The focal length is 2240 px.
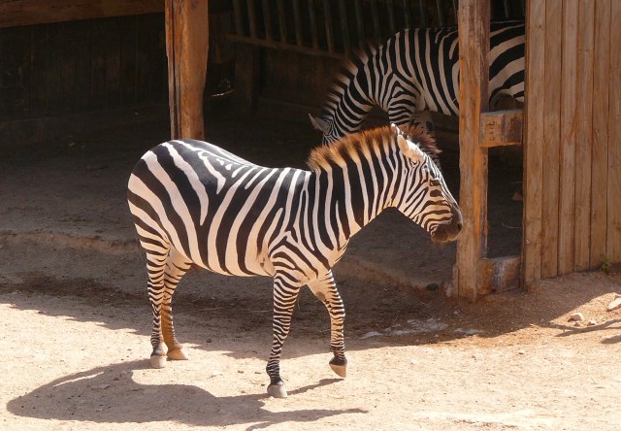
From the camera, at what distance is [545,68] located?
1580 centimetres

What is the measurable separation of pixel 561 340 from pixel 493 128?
5.59 feet

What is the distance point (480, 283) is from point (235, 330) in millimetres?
1776

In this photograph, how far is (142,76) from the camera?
26.0 meters

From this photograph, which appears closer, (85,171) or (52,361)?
(52,361)

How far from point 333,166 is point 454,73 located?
21.4 ft

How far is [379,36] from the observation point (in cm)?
2270

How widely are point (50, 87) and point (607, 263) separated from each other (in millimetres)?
9694

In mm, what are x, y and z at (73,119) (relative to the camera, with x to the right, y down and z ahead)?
(-2673, -1077, 25248)

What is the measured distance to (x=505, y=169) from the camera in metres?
21.9

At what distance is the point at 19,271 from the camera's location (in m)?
18.6

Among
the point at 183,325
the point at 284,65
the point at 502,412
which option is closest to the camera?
the point at 502,412

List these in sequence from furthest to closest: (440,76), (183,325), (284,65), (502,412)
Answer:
(284,65)
(440,76)
(183,325)
(502,412)

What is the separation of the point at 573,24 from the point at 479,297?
2057mm

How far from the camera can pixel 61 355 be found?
46.4ft

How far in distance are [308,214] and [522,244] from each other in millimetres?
3789

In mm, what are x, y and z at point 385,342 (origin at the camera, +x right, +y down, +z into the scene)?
(503, 847, 14993)

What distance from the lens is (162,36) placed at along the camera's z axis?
26.1 metres

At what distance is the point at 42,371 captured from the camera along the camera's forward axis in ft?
44.6

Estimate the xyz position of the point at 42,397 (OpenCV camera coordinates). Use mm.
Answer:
(-1529, 1037, 12773)

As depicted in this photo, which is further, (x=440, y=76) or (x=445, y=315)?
(x=440, y=76)

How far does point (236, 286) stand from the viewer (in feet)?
58.3
